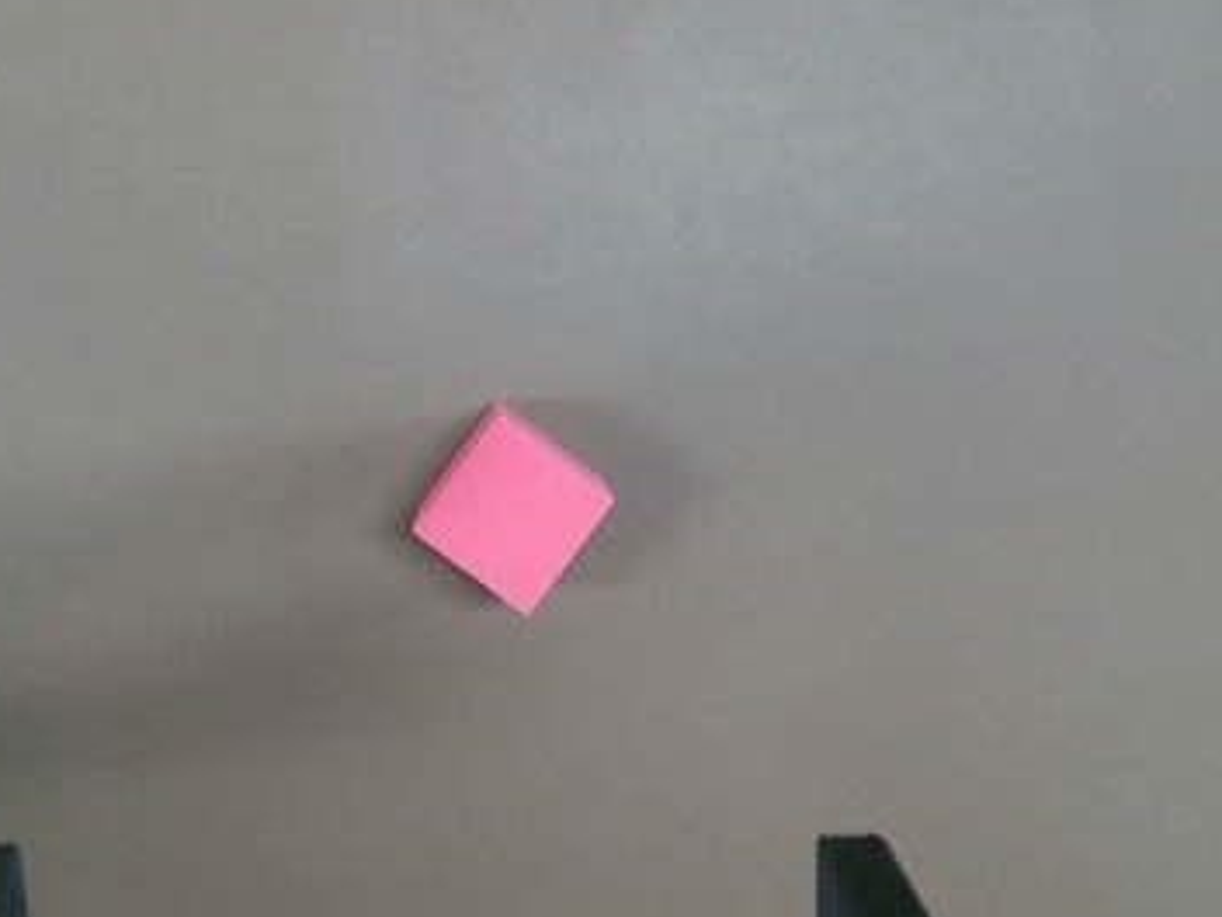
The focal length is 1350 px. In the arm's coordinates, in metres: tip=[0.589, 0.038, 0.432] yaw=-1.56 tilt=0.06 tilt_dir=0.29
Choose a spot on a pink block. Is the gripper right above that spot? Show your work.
Pink block: at (512, 508)
Where the gripper would land: (496, 463)
Gap right in the picture ≈ 0.006 m
Gap up in the picture ≈ -0.018 m
Picture right, in the arm's axes = (cos(yaw), sin(yaw)) = (cos(-1.56), sin(-1.56)) = (0.011, -1.000)
Picture up, in the arm's axes = (-sin(yaw), cos(yaw)) = (1.000, 0.011)
Move = gap right × picture right + gap up × picture up = 0.006 × (0.011, -1.000) + (-0.018) × (1.000, 0.011) = (-0.018, -0.006) m
New position = tip + move = (0.589, 0.038) + (-0.018, -0.006) = (0.571, 0.032) m
Length of the move = √((-0.018)² + (-0.006)²) = 0.019 m
Lined up (within 0.02 m)? 0.019 < 0.02, so yes
